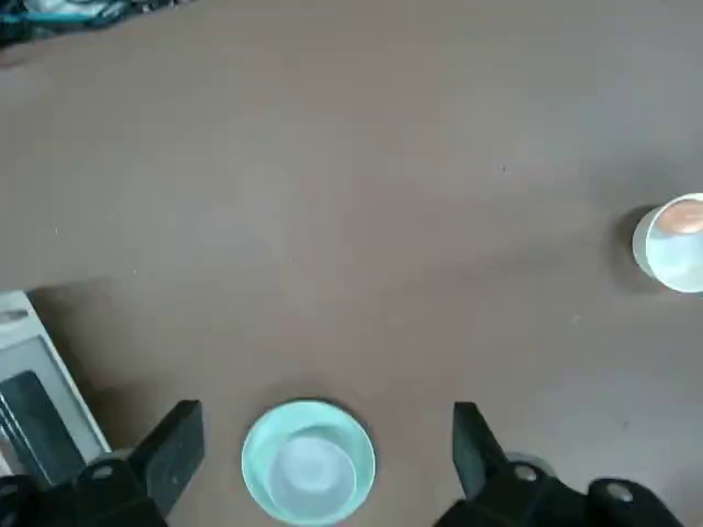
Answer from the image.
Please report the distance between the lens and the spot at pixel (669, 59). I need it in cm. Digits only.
53.5

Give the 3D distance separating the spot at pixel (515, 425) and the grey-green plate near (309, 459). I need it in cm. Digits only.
29.5

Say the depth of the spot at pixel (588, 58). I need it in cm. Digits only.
53.7

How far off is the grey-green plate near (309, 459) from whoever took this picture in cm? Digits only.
59.5

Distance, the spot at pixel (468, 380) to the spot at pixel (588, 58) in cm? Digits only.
44.8

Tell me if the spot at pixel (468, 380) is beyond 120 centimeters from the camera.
no

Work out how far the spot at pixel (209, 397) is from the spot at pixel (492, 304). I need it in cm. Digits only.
41.7

